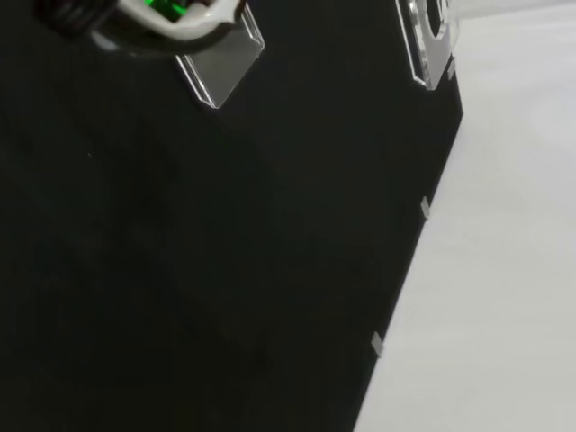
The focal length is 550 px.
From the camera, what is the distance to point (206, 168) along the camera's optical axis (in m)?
0.462

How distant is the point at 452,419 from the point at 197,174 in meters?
0.476

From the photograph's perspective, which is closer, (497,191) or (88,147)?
(88,147)

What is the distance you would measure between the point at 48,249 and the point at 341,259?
1.335ft

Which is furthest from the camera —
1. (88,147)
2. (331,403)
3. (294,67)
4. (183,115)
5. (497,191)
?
(497,191)

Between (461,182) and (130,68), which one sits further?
(461,182)

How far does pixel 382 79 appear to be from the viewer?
0.753 metres

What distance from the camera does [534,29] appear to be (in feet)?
3.767

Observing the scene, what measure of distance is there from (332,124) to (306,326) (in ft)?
0.772

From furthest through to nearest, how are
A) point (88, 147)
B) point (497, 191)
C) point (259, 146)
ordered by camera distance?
1. point (497, 191)
2. point (259, 146)
3. point (88, 147)

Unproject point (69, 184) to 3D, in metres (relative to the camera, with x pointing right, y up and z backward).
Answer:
(-0.141, 0.020, -0.353)

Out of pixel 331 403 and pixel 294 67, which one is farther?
pixel 331 403

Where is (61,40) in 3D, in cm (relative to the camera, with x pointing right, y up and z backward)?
(-14.0, 10.9, -34.1)

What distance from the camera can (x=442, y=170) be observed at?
1.002m

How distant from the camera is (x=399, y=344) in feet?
2.632

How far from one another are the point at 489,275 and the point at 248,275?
1.463 ft

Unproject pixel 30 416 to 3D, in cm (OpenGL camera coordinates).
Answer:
(-16.0, -12.3, -34.1)

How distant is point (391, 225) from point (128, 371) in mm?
504

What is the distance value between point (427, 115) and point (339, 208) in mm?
336

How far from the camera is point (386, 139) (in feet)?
2.560

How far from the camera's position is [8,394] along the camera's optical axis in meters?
0.328

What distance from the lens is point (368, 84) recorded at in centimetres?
71.5

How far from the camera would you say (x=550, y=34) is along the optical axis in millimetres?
1119
